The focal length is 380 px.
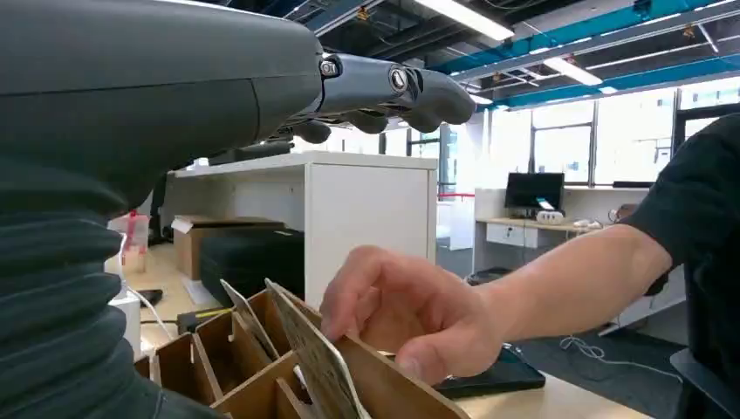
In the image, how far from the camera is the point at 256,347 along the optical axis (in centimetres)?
19.8

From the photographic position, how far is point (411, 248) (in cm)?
50.7

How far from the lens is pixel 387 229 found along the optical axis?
482 mm

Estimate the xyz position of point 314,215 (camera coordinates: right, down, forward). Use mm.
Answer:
(-69, 4, 424)

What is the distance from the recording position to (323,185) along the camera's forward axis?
0.425 m

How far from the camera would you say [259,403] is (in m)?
0.165

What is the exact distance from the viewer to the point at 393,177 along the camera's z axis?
479 mm

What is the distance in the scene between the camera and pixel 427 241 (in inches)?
20.47

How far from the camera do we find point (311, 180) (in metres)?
0.418

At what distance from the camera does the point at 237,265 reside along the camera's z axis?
564 millimetres

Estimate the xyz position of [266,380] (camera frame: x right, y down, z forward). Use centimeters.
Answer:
(-4.9, 7.6, 16.7)
